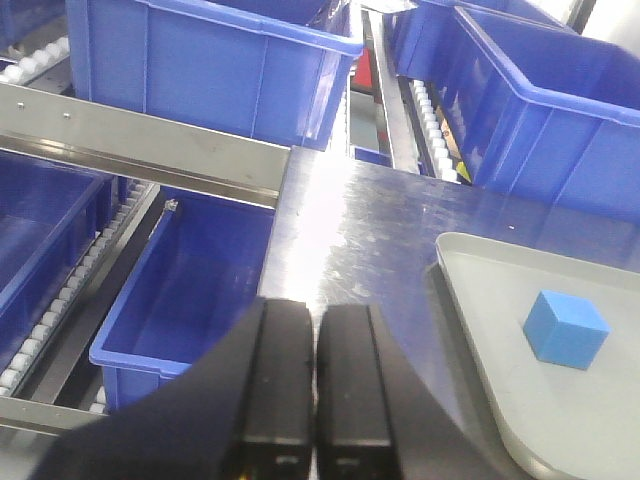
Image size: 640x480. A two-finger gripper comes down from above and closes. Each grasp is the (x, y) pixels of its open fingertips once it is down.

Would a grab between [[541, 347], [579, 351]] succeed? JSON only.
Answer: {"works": false, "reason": "too_narrow"}

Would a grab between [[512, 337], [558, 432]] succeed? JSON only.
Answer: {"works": false, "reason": "slips"}

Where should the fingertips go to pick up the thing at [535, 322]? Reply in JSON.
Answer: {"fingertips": [[506, 303], [615, 389]]}

